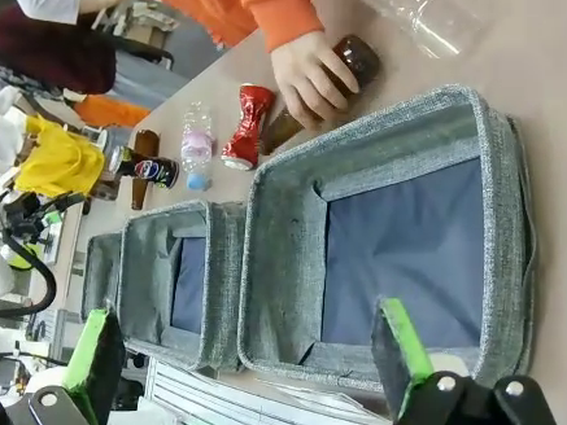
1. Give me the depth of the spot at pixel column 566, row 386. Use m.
0.288 m.
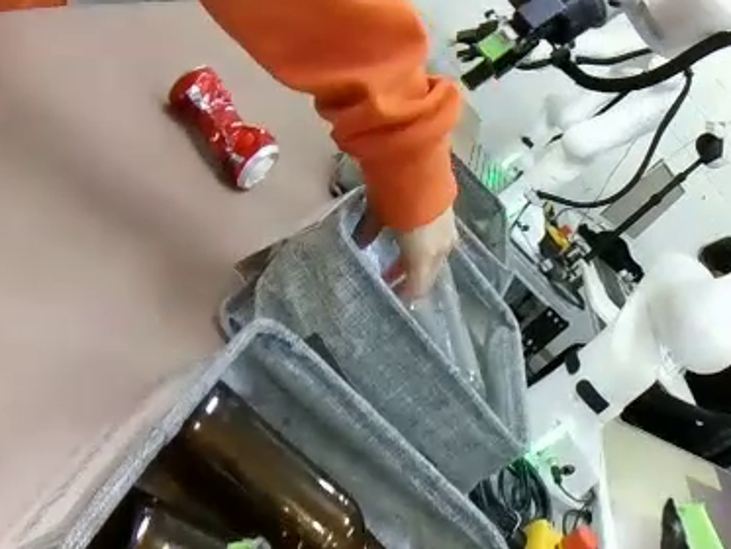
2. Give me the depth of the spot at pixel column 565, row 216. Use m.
2.612 m.
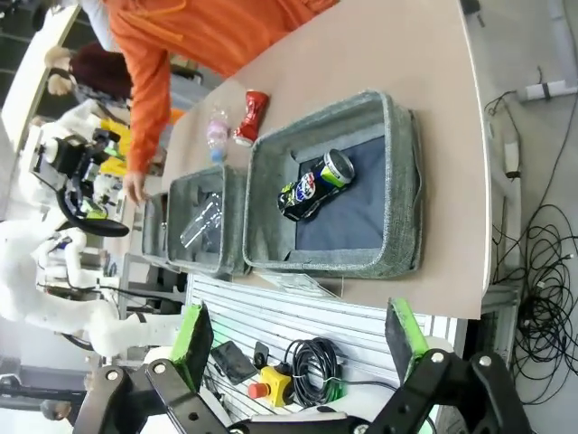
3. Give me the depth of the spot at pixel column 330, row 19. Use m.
0.600 m.
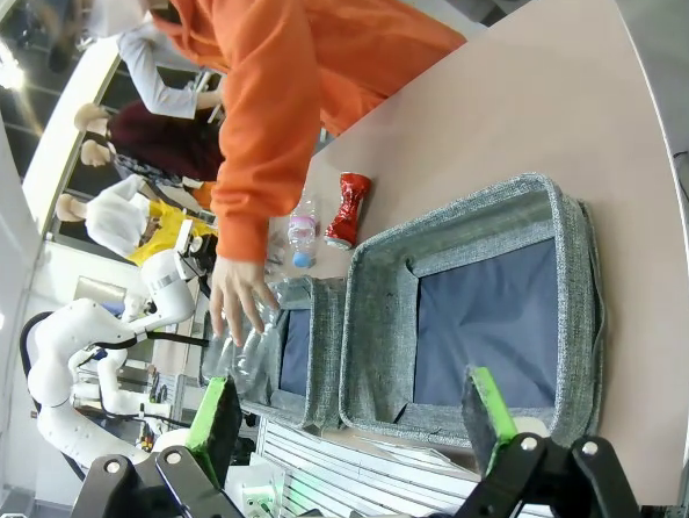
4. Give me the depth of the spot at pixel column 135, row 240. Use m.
2.537 m.
